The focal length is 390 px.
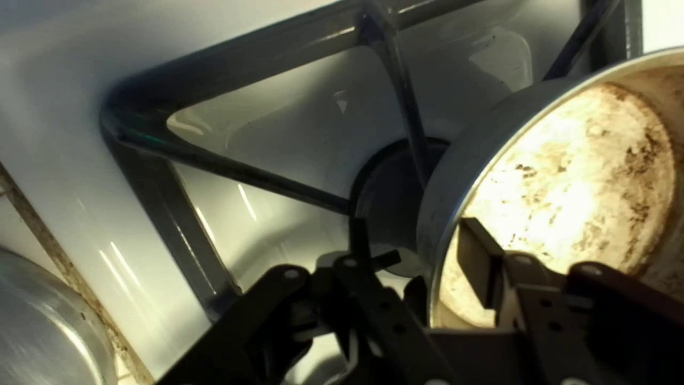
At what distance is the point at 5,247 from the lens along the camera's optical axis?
182 mm

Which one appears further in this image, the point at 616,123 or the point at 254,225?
the point at 254,225

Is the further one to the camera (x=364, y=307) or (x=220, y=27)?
(x=220, y=27)

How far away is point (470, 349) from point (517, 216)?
0.376ft

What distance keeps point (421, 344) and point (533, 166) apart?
0.422 ft

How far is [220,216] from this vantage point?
8.45 inches

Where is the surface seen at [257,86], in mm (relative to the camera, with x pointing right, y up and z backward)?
(-42, 53, -191)

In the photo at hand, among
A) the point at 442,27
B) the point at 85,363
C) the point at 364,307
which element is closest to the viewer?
the point at 364,307

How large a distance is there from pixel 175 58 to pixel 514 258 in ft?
0.518

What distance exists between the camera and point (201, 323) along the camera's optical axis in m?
0.216

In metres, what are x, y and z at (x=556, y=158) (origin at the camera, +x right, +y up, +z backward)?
(0.097, 0.017, -0.179)

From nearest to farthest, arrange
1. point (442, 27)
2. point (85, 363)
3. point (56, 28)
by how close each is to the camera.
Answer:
point (56, 28)
point (85, 363)
point (442, 27)

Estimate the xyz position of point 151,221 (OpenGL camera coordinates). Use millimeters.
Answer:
(-95, -13, -192)

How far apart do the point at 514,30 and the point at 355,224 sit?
150 millimetres

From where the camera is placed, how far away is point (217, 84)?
0.579 feet

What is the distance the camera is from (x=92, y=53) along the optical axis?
0.539ft

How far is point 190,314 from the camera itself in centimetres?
21.3

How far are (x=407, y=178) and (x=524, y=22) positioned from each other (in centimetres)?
10.8

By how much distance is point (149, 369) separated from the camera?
0.218 meters

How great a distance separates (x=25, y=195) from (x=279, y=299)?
0.149 meters

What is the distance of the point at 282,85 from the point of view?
193mm

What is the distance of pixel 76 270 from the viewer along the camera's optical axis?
197 millimetres

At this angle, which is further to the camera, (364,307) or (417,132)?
(417,132)
